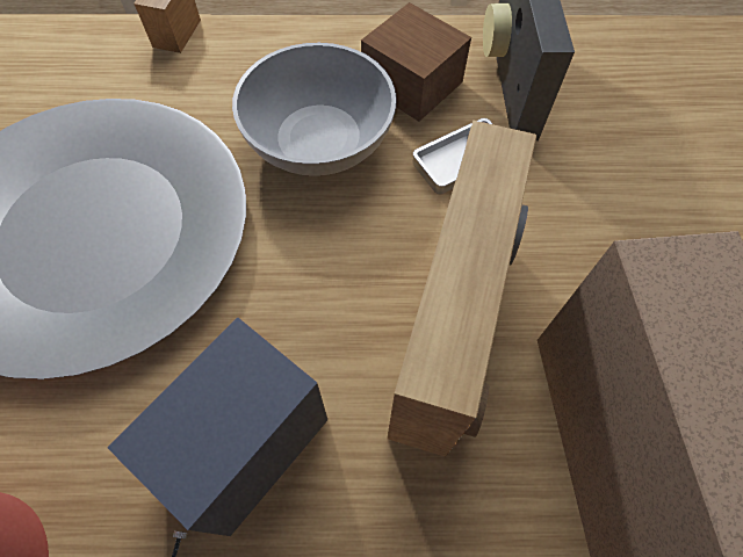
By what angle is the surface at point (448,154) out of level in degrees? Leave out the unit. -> 0
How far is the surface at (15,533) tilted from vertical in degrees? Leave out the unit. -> 1
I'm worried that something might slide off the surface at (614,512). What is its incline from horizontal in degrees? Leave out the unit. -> 90
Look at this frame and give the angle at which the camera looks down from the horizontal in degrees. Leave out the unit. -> 63
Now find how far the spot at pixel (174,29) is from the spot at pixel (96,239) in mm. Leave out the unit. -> 198
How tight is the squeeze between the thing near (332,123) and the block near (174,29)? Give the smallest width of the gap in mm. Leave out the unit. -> 99
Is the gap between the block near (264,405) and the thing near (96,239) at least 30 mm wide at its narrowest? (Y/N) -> Y
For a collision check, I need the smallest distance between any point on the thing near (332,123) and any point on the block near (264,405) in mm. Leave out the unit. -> 130
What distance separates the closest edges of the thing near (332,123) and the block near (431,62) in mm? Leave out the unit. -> 8
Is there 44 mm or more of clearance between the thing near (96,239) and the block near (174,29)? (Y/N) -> Y
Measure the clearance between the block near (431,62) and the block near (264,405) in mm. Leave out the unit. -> 231
